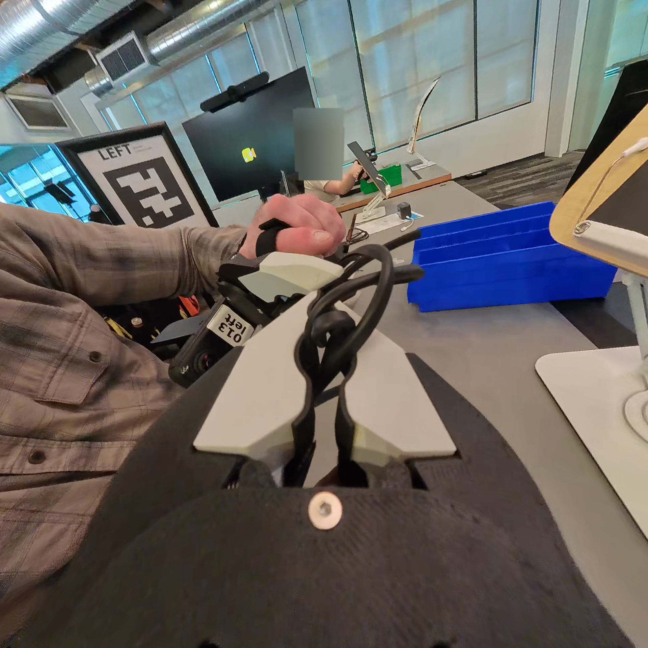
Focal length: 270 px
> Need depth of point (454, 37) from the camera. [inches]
About 145.0 in.
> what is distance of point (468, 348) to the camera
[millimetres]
408 mm, roughly.
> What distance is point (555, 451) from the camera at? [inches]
About 10.4 in.
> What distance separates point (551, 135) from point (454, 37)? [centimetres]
They're about 192.1 cm apart.
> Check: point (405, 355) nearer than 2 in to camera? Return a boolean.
False
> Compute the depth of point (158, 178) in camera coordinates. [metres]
It's about 0.705 m away.
